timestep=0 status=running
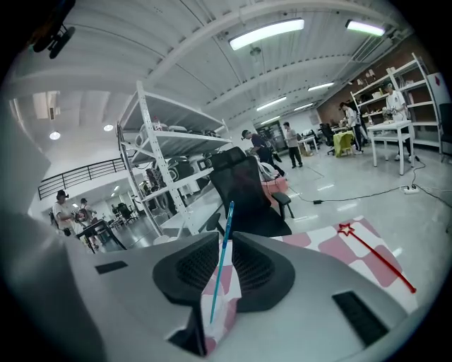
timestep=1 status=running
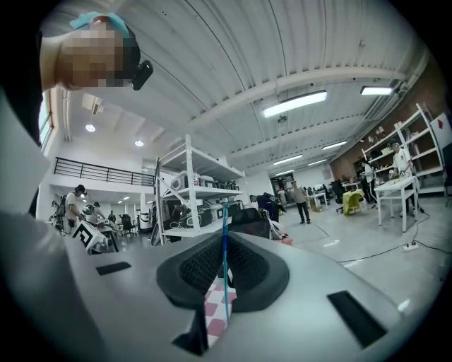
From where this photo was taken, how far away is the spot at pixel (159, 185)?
1.25m

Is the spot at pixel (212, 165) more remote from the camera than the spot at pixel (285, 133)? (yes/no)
No

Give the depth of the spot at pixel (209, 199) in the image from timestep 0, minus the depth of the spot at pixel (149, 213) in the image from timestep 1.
-3.28m

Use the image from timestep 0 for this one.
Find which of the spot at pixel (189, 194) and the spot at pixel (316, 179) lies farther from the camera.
The spot at pixel (189, 194)

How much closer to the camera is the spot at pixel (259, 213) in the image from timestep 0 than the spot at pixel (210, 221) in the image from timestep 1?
0.40m

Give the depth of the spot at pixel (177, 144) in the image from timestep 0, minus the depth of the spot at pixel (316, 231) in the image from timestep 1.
-1.08m

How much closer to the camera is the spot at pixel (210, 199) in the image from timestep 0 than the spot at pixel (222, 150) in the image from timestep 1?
2.06m

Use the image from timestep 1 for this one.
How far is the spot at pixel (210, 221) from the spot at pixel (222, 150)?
2.62m

